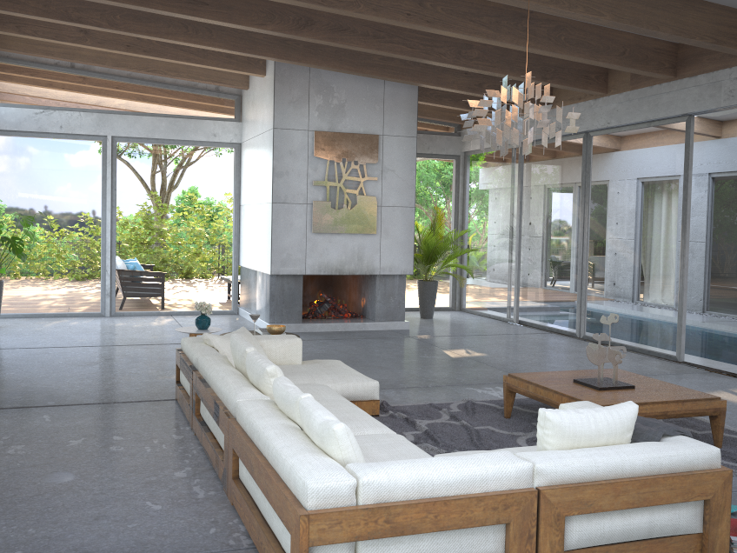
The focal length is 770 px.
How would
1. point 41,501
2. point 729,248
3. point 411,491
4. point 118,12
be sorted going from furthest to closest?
point 729,248, point 118,12, point 41,501, point 411,491

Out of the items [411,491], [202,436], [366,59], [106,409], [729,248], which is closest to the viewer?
[411,491]

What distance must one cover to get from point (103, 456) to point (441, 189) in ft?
30.7

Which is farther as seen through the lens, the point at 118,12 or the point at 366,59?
the point at 366,59

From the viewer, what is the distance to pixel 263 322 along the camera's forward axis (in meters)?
10.5

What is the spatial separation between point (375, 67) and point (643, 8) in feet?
12.2

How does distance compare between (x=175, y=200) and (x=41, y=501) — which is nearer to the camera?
(x=41, y=501)

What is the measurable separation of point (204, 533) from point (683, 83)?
718cm

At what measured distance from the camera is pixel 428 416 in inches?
231

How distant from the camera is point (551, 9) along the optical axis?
6.58m

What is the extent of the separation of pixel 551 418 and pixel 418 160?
1003cm

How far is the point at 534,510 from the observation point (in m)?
3.10

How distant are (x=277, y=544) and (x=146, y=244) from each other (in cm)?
906

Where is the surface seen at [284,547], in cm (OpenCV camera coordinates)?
(-33, 106, 304)

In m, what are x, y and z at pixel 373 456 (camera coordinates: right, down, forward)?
(0.02, 0.89, 3.83)

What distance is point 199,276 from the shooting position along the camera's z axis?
39.0ft

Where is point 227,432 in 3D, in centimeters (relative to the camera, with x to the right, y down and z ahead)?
(-75, 83, 408)

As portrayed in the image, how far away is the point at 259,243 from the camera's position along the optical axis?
10.7 meters

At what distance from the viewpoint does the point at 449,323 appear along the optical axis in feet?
38.0

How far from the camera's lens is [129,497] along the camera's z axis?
4014 mm

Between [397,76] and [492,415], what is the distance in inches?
211

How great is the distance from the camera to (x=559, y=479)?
316 centimetres

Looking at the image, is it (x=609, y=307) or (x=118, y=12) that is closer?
(x=118, y=12)
